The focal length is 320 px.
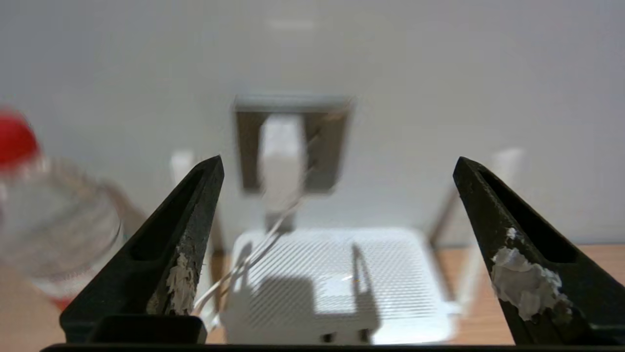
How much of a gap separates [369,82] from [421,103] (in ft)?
0.157

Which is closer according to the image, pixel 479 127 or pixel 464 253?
pixel 479 127

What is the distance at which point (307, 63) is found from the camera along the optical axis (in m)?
0.219

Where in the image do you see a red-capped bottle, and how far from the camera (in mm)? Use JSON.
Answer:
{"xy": [54, 230], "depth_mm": 175}

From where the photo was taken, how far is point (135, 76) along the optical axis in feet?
0.688

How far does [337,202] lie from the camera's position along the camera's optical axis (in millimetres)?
306

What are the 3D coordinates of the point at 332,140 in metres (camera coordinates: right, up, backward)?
(0.013, 0.030, -0.242)

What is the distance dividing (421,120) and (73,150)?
273mm

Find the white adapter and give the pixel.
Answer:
[281,156]

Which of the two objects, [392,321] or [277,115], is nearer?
[277,115]

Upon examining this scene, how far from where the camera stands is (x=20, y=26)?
18.5 cm

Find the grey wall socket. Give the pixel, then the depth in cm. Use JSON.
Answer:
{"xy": [327, 147], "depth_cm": 24.6}

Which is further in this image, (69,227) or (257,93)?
(257,93)

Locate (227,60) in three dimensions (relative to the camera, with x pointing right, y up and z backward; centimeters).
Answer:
(-5.9, 8.0, -21.1)

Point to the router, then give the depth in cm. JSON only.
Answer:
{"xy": [337, 278], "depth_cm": 31.4}

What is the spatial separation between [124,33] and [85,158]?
0.361 ft

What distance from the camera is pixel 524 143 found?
292 millimetres

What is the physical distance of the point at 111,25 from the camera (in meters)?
0.190

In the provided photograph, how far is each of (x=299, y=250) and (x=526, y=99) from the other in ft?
0.823

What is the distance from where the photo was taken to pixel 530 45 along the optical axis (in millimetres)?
233

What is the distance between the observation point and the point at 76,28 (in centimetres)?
18.9
